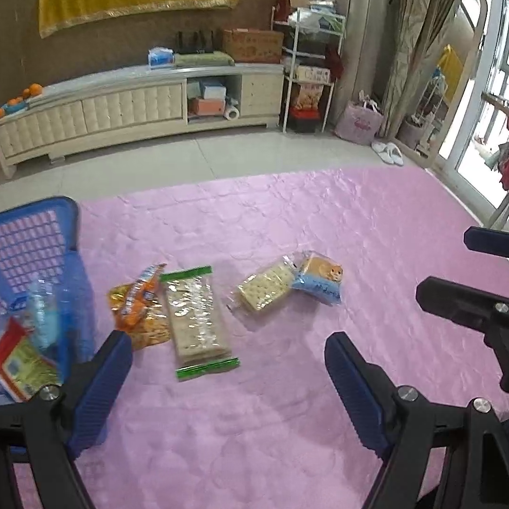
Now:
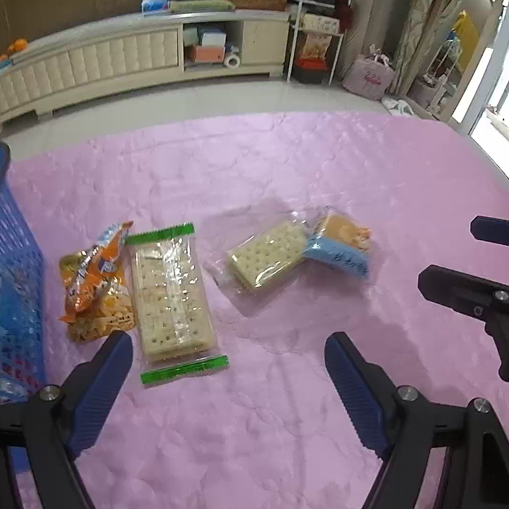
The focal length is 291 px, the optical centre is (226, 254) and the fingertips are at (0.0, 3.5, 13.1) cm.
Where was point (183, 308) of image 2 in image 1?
[206, 325]
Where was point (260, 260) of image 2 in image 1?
[260, 291]
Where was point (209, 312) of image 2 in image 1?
[225, 328]
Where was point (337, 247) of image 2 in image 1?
[317, 280]
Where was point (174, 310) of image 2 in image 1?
[199, 326]
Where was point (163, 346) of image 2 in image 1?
[193, 351]
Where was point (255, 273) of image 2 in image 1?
[257, 300]
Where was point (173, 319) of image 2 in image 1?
[199, 332]
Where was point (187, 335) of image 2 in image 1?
[209, 343]
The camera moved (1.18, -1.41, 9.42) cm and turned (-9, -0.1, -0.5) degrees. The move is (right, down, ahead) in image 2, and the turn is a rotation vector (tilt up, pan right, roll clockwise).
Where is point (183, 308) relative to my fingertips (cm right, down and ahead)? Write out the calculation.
Match in image 1: (206, 325)
Lens distortion: small
Corrected for the turn = (206, 325) rotated by (9, 0.1, 0.5) degrees = (207, 278)
Disparity in y = 278 − 308 = -30 px
Pixels from centre = 278 − 254 = 24 px
Depth = (focal length × move down − pixels from centre × move ahead) ÷ disparity = (291 × (-1.41) − 24 × 9.42) ÷ (-30) = (-410.31 − 226.08) ÷ (-30) = -636.39 ÷ (-30) = 21.2 cm
Right of the camera = (x − centre x) × depth ÷ focal length = (183 − 226) × 21.2 ÷ 291 = -3.1 cm
Down from the camera = (y − centre y) × depth ÷ focal length = (308 − 254) × 21.2 ÷ 291 = 3.9 cm
Offset = (right, down, depth) − fingertips = (-3.1, 3.9, 21.2) − (0.0, 3.5, 13.1) = (-3.1, 0.4, 8.1) cm
Between the fingers? no
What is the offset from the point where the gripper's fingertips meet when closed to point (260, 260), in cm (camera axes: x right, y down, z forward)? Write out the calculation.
Match in image 1: (260, 291)
Lens distortion: too large to triangulate
Depth ≈ 24.2 cm
Right of the camera = (x − centre x) × depth ÷ focal length = (260 − 226) × 24.2 ÷ 291 = 2.8 cm
Down from the camera = (y − centre y) × depth ÷ focal length = (260 − 254) × 24.2 ÷ 291 = 0.5 cm
Offset = (right, down, depth) − fingertips = (2.8, 0.5, 24.2) − (0.0, 3.5, 13.1) = (2.8, -3.0, 11.1) cm
Between the fingers? no
